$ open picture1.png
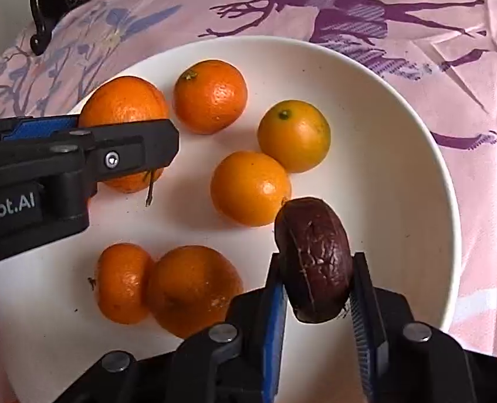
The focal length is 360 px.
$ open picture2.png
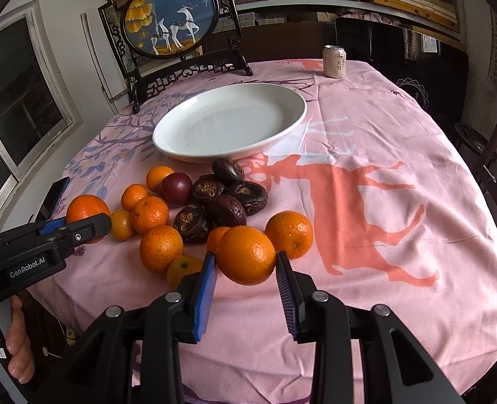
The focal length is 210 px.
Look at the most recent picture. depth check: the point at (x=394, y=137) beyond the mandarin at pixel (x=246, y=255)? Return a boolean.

True

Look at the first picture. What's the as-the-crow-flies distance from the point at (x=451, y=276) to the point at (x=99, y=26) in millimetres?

Approximately 429 millimetres.

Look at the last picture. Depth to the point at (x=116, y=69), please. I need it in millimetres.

Approximately 1130 millimetres.

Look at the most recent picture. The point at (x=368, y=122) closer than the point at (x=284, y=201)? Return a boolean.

False

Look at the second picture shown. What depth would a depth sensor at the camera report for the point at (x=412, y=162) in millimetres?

Approximately 216 millimetres.

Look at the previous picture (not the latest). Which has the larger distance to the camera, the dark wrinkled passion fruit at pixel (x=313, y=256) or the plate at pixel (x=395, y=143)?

The plate.

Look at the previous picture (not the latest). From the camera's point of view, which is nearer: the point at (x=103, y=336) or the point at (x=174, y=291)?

The point at (x=174, y=291).

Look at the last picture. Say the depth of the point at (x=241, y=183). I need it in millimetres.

Approximately 219 millimetres.

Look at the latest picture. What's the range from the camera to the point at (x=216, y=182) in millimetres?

Approximately 228 millimetres.

